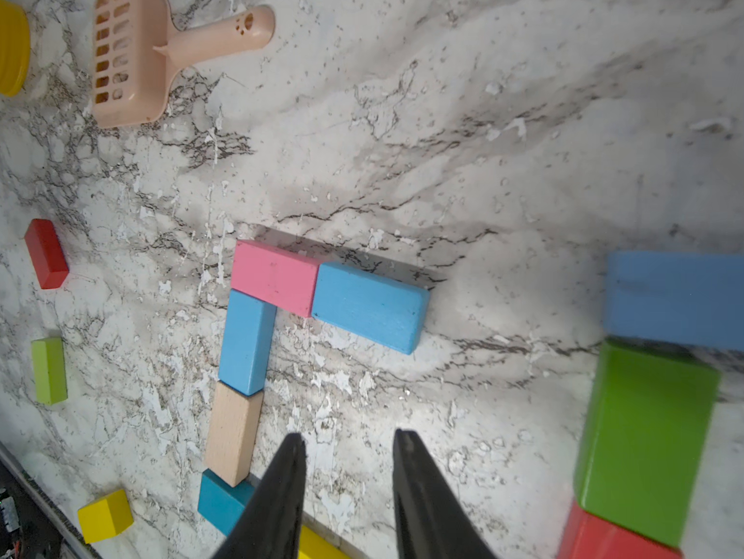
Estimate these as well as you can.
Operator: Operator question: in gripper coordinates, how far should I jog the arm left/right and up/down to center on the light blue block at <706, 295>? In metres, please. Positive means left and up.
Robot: (-0.119, +0.033)
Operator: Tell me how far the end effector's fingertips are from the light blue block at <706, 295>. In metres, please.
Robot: 0.127
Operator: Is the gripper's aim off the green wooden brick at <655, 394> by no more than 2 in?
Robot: No.
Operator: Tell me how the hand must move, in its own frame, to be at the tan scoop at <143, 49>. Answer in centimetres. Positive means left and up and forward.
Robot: (+14.1, +11.3, +20.3)
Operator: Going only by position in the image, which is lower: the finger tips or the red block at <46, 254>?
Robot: The finger tips.
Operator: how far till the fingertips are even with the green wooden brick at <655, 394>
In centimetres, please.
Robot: 2.1
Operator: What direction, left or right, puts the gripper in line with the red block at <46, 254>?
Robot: left
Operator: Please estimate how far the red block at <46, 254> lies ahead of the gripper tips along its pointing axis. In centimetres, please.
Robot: 22.1
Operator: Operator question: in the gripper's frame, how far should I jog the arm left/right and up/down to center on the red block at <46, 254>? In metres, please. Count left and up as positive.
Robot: (+0.287, -0.041)
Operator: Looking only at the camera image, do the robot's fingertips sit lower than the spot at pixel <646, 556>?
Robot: No.
